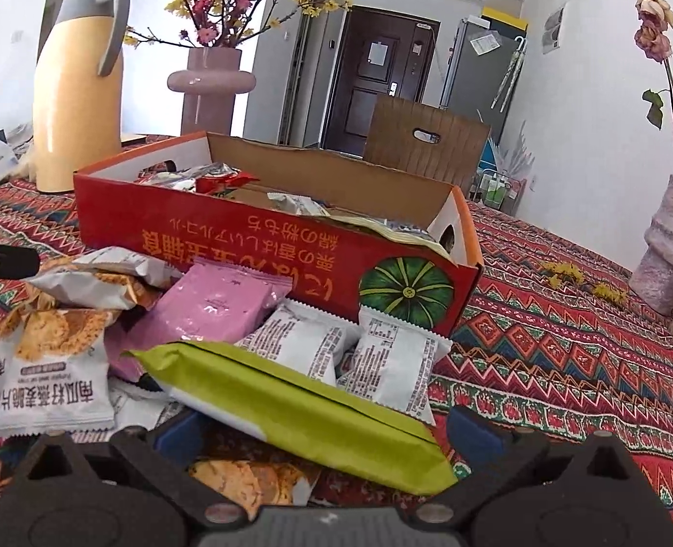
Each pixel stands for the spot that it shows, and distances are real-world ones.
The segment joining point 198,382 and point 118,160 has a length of 28.1 cm.
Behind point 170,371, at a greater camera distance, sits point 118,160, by 17.6 cm.
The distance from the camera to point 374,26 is 385.4 cm.
